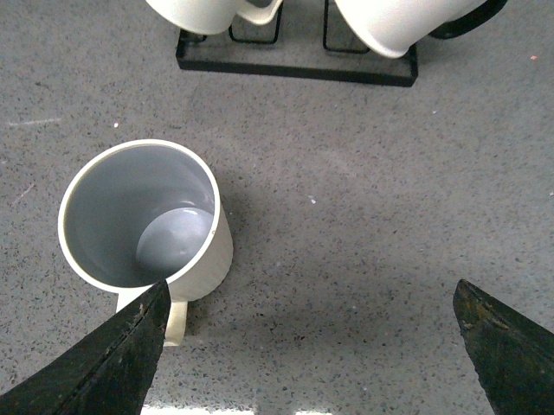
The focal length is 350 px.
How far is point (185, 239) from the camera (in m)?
0.27
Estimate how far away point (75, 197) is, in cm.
17.8
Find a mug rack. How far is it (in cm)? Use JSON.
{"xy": [297, 47], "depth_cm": 33.4}
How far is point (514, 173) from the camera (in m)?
0.30
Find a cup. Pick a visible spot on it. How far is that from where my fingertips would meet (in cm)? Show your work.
Where the fingertips would meet: pixel (304, 289), depth ≈ 10.0 cm
Cup: pixel (143, 220), depth ≈ 25.8 cm
Ahead = object depth - fingertip depth = 25.8 - 10.0 = 15.8 cm
Right of the fingertips ≈ -10.9 cm
Down from the fingertips ≈ -1.6 cm
Distance = √(ahead² + right² + down²) = √(15.8² + (-10.9)² + (-1.6)²) = 19.3 cm
